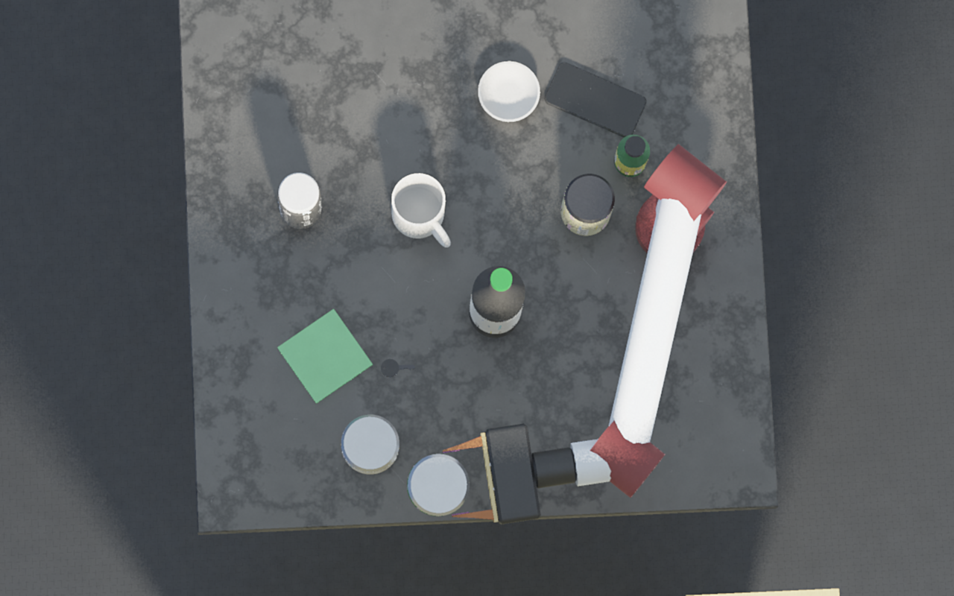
what is distance of the key at column 393, row 367 to the camera
Round it. Say it as you would aloud. Answer: five hundred thirty-two centimetres
Is the can at column 370, row 444 nearer than 1000 centimetres to the camera or not? Answer: yes
Please report the distance between the lens and the jar at column 299, row 200. Round it. Say it as you would aloud. Answer: five hundred twenty-three centimetres
which is nearer, pixel column 384, row 530 or pixel column 616, row 428 Answer: pixel column 616, row 428
Could you estimate how far the tile at column 325, row 356 is from the camera? Round it. Say it as you would aloud. Answer: five hundred thirty-two centimetres
Depth order question: does pixel column 697, row 175 come after pixel column 379, row 540 going away from the camera? Answer: no
